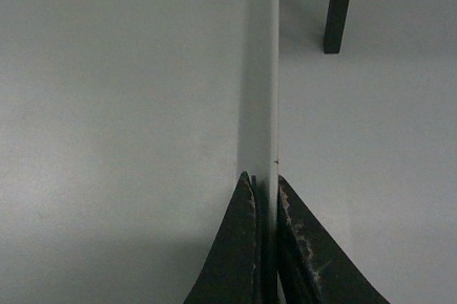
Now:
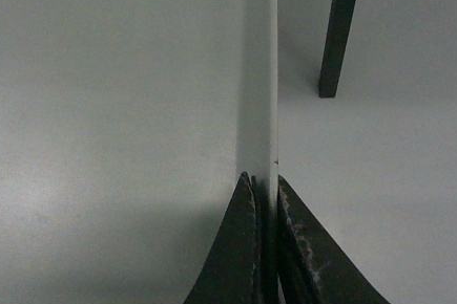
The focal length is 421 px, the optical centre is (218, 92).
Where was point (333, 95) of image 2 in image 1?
[337, 51]
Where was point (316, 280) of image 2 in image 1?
on the gripper
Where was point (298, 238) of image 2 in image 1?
on the gripper
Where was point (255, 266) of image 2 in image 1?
on the gripper
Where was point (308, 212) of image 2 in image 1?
on the gripper
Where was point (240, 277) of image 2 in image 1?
on the gripper
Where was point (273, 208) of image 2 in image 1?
on the gripper
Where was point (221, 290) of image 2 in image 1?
on the gripper
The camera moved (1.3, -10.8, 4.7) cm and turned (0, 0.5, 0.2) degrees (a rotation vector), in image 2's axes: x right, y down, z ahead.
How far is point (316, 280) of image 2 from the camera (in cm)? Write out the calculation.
Same point in image 1: it moves with the camera, so can't triangulate
Depth ~ 6.6 cm
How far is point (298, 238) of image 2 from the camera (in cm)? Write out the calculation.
Same point in image 1: it moves with the camera, so can't triangulate
Depth ~ 7.5 cm
